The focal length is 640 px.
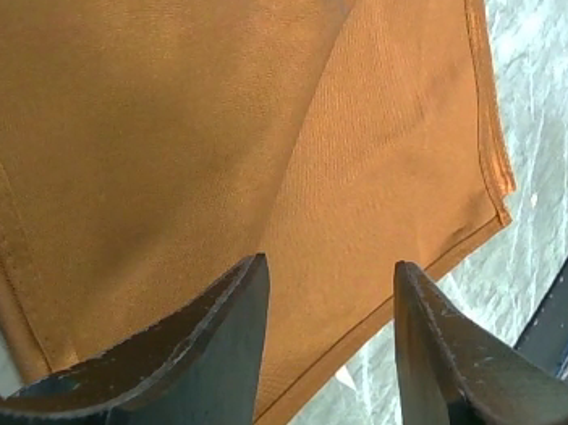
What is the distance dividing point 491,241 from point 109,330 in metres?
0.23

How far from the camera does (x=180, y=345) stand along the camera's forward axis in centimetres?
9.5

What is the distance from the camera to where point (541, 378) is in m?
0.08

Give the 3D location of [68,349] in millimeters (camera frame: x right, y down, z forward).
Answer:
(-57, 37, 177)

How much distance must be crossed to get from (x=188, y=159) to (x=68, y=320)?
0.184 ft

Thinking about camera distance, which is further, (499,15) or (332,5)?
(499,15)

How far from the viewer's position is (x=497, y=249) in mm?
349

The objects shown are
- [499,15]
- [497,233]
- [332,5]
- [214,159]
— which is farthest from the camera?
[497,233]

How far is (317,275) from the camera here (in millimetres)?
244

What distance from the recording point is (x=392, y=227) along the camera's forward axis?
0.27 metres

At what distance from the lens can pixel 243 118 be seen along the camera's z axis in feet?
0.67

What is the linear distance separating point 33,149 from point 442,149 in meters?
0.19

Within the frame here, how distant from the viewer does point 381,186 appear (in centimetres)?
26.4

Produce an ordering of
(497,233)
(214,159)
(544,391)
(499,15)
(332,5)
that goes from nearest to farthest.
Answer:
(544,391) → (214,159) → (332,5) → (499,15) → (497,233)

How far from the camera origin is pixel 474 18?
0.29 meters

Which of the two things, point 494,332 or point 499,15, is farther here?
point 494,332

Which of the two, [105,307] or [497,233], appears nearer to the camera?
[105,307]

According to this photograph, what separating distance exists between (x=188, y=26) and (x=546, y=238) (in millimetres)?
291

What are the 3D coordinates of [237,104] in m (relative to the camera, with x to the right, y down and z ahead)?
(-0.014, -0.034, 0.202)

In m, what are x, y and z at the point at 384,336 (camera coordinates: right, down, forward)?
(0.046, 0.057, 0.287)

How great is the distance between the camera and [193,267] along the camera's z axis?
0.655ft

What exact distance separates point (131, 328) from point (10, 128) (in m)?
0.07
